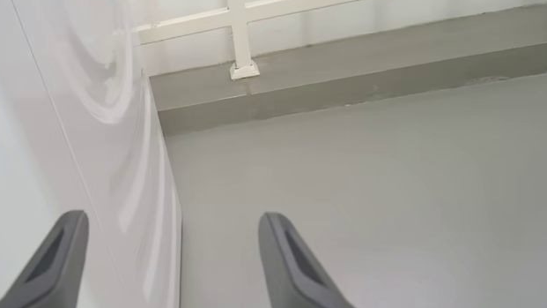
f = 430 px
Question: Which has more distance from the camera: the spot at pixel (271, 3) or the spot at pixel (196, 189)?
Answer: spot at pixel (271, 3)

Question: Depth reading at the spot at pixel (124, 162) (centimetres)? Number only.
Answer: 41.6

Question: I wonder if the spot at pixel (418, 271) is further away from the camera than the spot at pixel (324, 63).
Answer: No.

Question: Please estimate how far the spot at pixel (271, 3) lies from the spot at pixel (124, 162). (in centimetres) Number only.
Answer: 79.5

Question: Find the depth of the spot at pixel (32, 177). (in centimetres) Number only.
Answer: 22.3

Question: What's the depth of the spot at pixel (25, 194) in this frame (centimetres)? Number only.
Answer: 22.6

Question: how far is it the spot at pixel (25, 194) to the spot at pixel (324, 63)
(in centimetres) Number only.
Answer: 101.6

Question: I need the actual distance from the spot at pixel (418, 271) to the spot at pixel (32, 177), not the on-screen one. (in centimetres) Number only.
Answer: 56.9

